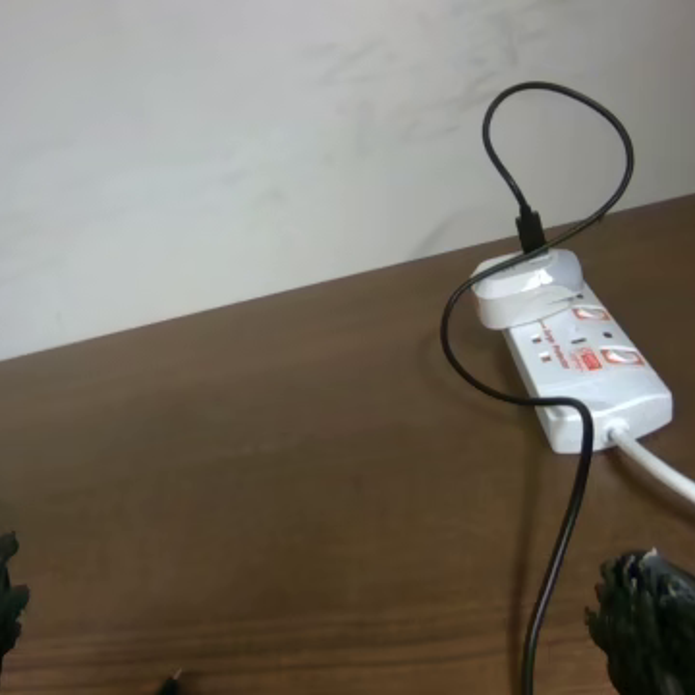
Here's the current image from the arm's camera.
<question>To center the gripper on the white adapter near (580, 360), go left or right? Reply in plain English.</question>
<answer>Right, as far as I can tell.</answer>
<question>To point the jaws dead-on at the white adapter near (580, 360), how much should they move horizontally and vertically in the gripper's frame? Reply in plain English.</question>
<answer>It's 152 millimeters to the right and 87 millimeters down in the gripper's frame.</answer>
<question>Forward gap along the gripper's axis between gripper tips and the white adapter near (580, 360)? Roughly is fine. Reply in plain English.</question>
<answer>257 millimeters ahead.</answer>
